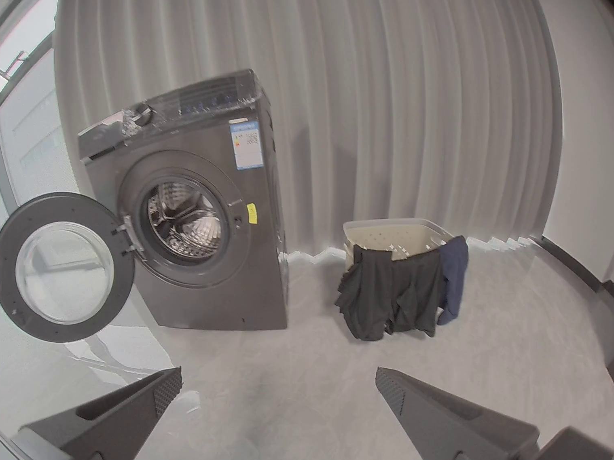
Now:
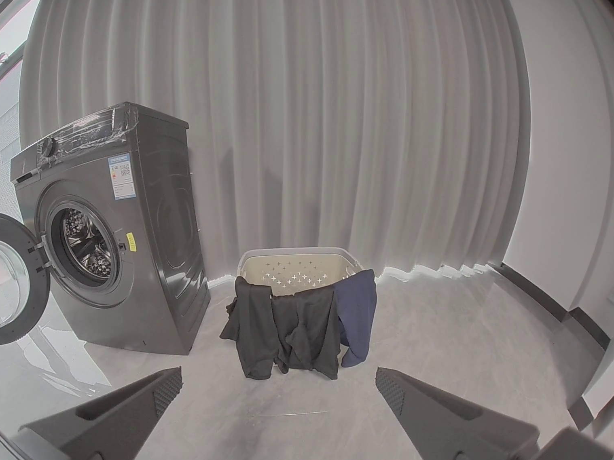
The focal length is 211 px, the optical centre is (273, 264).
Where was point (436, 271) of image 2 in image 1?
[486, 243]
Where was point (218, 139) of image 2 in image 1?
[290, 117]
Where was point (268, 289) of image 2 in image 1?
[389, 254]
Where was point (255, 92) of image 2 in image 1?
[324, 72]
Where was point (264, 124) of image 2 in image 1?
[335, 103]
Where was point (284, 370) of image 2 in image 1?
[390, 332]
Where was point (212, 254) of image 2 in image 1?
[288, 231]
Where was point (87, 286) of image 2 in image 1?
[181, 267]
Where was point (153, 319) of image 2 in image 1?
[259, 294]
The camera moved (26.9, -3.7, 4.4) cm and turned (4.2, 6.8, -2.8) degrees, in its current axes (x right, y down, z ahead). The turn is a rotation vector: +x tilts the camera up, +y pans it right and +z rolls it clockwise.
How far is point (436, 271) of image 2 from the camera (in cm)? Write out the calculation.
In image 1: (486, 243)
Lens distortion: too large to triangulate
Depth by eye ≈ 121.3 cm
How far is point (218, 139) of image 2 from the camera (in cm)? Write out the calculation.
In image 1: (290, 117)
Lens distortion: too large to triangulate
Depth by eye ≈ 89.5 cm
